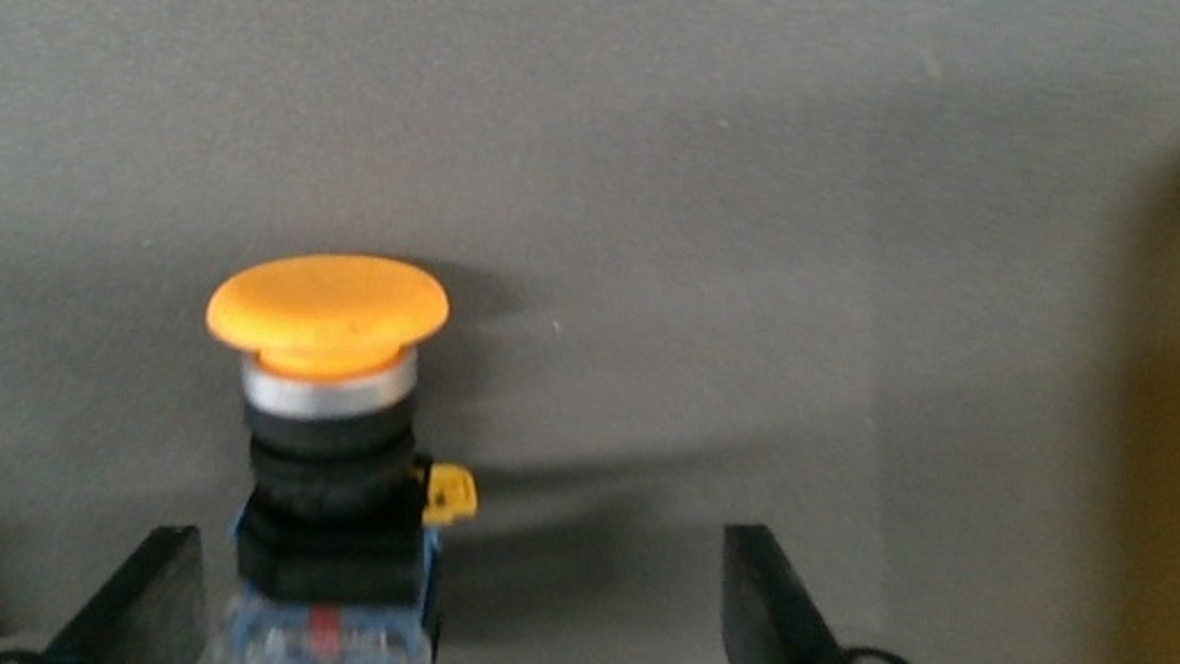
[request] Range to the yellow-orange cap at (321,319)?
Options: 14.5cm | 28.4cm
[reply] 14.5cm
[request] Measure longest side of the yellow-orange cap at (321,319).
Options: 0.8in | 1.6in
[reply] 1.6in
